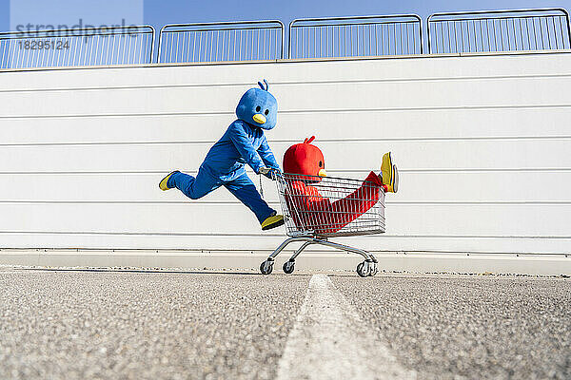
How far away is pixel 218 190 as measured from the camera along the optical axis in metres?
5.49

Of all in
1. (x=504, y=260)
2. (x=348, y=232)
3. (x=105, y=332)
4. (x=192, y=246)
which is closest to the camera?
(x=105, y=332)

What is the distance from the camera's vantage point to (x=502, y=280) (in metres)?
3.05

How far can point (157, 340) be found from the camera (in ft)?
2.92

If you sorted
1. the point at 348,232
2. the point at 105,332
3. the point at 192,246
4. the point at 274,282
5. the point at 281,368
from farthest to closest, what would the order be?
the point at 192,246 → the point at 348,232 → the point at 274,282 → the point at 105,332 → the point at 281,368

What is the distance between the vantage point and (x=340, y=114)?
555 cm

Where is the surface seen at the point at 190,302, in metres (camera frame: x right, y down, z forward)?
(-0.36, 0.43, 1.49)

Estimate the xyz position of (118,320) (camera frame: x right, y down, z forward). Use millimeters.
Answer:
(-474, 372, 1110)

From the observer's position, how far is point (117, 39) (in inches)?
251

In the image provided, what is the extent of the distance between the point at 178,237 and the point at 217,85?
7.48ft

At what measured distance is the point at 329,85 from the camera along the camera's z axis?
5656 mm

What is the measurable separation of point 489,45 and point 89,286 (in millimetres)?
6164

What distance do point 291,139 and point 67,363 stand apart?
499cm

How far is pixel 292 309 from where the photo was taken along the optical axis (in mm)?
1373

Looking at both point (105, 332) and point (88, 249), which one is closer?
point (105, 332)

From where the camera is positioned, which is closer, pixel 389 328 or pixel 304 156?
pixel 389 328

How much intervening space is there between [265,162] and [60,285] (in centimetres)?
226

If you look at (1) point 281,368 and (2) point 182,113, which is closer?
(1) point 281,368

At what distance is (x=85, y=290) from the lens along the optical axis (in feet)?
6.29

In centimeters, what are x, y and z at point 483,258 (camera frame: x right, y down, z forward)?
(234, 81, 462)

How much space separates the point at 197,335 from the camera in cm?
95

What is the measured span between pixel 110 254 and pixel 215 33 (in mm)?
3800

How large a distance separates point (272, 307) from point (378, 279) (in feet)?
5.61
